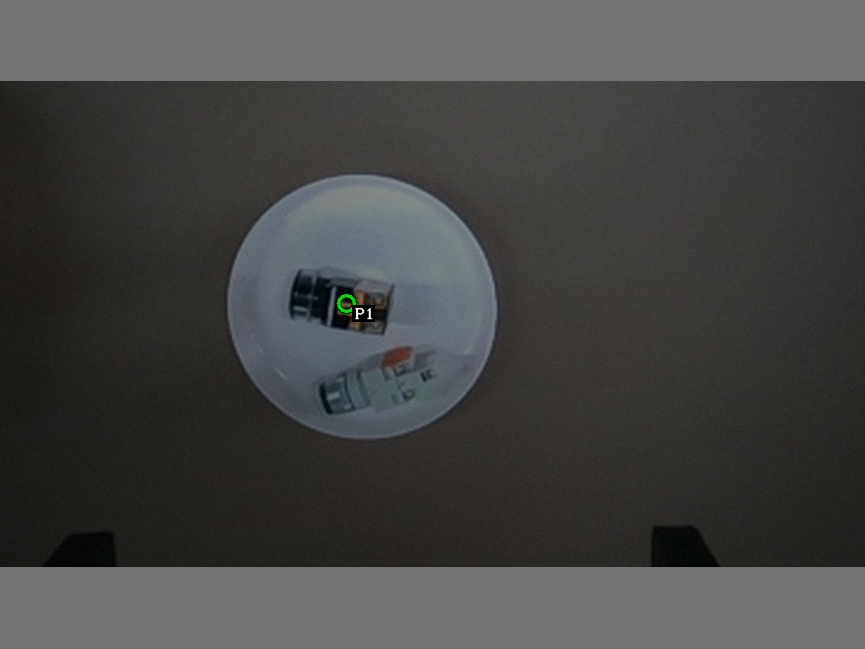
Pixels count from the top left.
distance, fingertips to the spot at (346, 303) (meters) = 0.44
